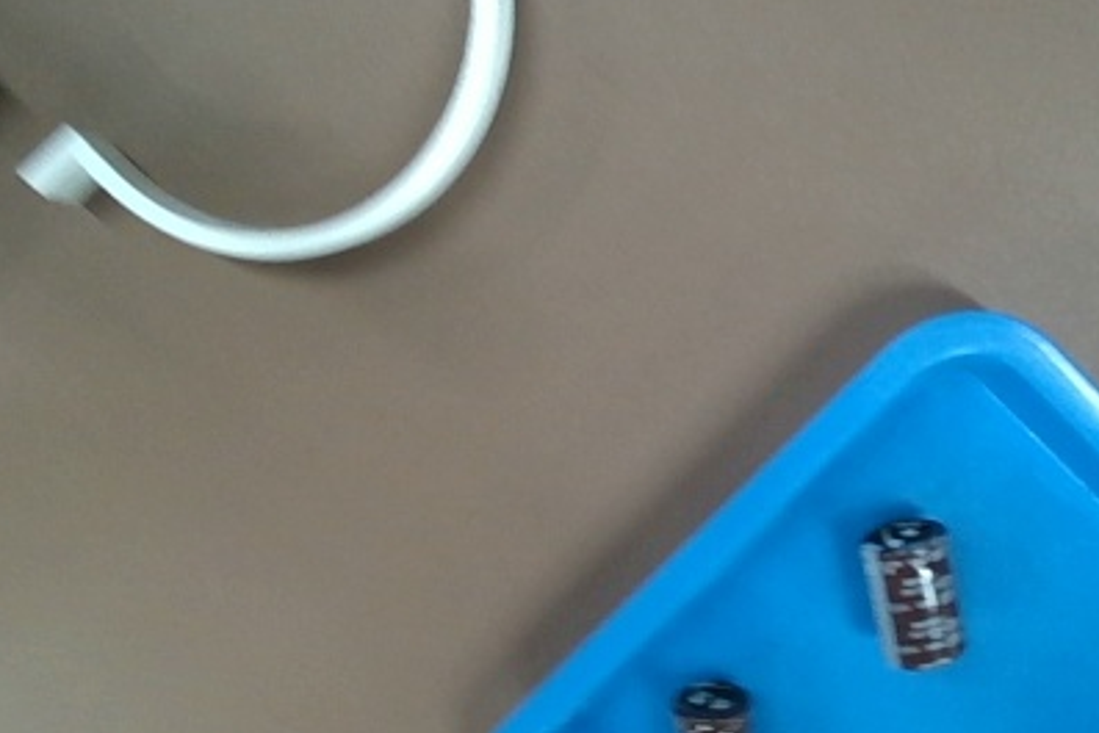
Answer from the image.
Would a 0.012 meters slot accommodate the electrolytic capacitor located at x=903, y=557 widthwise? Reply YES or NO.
NO
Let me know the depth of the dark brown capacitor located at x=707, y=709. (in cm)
39.1 centimeters
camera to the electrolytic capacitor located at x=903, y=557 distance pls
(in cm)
35.9 centimeters
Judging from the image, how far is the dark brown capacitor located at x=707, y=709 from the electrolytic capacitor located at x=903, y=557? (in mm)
91 millimeters
